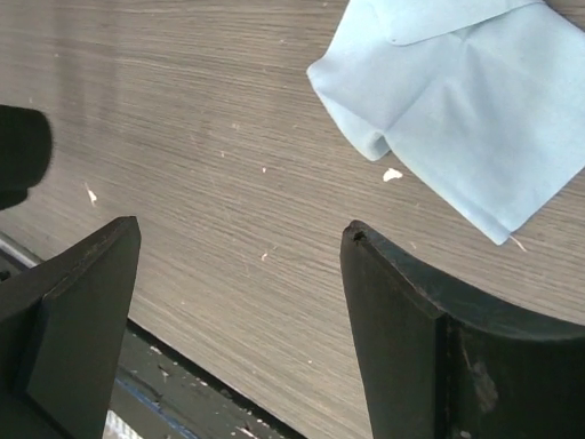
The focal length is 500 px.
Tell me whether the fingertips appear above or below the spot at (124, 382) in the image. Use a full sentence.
In the image, the fingertips are above the spot at (124, 382).

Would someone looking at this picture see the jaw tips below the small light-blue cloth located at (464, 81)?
Yes.

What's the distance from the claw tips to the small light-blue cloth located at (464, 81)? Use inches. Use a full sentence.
The small light-blue cloth sits 5.3 inches from the gripper's fingertips.

